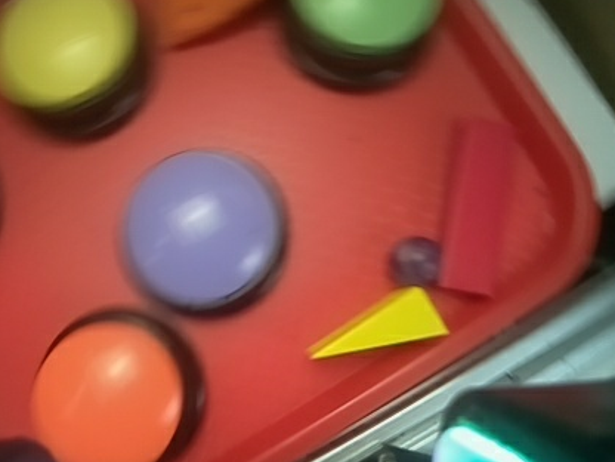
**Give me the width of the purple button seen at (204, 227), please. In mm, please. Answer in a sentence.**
Width-wise, the purple button seen at (204, 227) comes in at 79 mm.

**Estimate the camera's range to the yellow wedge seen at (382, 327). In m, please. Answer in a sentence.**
The distance from the camera to the yellow wedge seen at (382, 327) is 0.231 m.

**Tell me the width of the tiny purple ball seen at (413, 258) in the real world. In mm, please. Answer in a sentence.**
The true width of the tiny purple ball seen at (413, 258) is 24 mm.

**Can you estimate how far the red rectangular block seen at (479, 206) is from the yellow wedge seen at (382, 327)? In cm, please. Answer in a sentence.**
The direct distance between the yellow wedge seen at (382, 327) and the red rectangular block seen at (479, 206) works out to 8.5 cm.

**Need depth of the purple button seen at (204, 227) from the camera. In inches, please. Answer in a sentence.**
The depth of the purple button seen at (204, 227) is 9.2 in.

